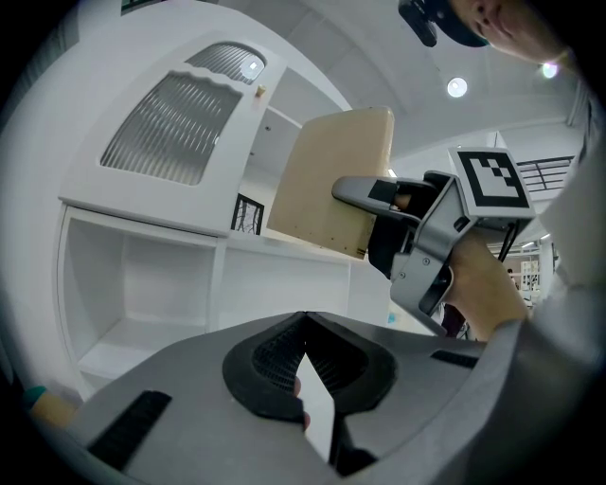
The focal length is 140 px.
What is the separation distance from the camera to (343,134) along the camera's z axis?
0.169m

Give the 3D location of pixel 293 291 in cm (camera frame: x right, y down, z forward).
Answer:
(-4.4, 19.7, 54.4)

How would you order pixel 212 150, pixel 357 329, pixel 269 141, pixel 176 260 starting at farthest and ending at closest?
pixel 269 141 → pixel 176 260 → pixel 212 150 → pixel 357 329

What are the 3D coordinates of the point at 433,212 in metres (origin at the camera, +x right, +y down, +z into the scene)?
(0.089, -0.020, 0.078)

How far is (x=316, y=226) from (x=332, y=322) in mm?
118

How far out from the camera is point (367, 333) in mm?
69

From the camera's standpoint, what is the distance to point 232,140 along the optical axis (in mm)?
202

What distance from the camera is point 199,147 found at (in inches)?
6.86

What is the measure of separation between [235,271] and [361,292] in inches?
24.60

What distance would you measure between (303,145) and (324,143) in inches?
1.67

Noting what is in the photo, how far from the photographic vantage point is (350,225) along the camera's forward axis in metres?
0.155

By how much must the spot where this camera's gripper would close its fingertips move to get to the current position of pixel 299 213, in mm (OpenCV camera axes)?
(-14, -92, 88)

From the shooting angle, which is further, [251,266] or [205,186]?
[251,266]

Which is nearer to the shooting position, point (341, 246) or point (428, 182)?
point (428, 182)

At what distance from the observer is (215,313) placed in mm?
185

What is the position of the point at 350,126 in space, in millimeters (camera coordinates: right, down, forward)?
(66, -162, 164)

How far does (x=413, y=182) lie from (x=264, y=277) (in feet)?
1.559

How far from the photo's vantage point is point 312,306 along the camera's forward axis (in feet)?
1.966

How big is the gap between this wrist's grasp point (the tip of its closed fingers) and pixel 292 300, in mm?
467

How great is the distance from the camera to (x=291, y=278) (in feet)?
1.786

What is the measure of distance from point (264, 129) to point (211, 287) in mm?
404

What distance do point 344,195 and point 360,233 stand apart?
4.5 cm

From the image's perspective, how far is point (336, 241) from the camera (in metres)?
0.163

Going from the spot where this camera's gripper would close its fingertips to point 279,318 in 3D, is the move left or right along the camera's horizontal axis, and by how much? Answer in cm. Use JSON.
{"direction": "left", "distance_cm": 2.5}

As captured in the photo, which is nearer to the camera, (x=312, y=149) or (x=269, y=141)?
(x=312, y=149)

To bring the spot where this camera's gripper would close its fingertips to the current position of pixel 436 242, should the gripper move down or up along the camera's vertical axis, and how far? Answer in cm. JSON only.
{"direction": "up", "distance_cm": 5.3}

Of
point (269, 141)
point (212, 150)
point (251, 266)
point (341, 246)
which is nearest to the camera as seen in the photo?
point (341, 246)
